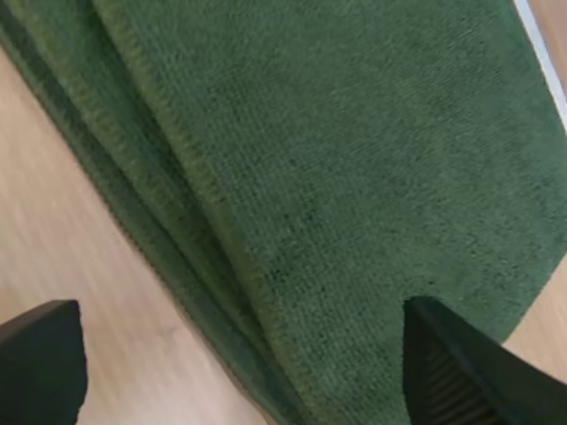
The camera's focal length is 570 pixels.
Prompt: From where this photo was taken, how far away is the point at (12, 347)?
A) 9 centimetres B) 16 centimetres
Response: A

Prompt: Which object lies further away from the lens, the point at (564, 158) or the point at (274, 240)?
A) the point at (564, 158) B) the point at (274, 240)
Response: A

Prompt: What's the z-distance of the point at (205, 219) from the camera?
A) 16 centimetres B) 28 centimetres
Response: A

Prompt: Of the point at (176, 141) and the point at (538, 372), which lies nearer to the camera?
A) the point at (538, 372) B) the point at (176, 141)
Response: A

